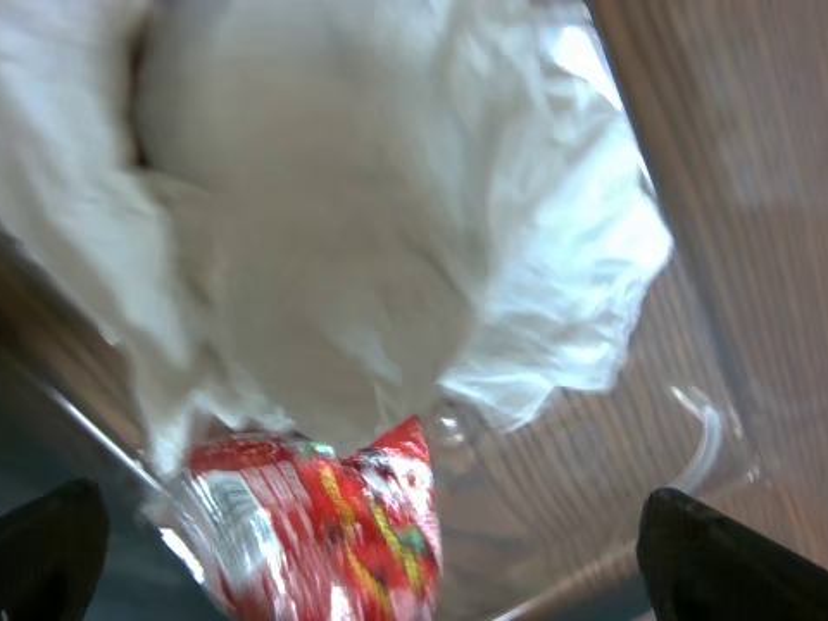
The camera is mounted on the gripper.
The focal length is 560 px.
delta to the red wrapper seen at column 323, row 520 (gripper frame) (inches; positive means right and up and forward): [-0.5, -1.5, 1.3]
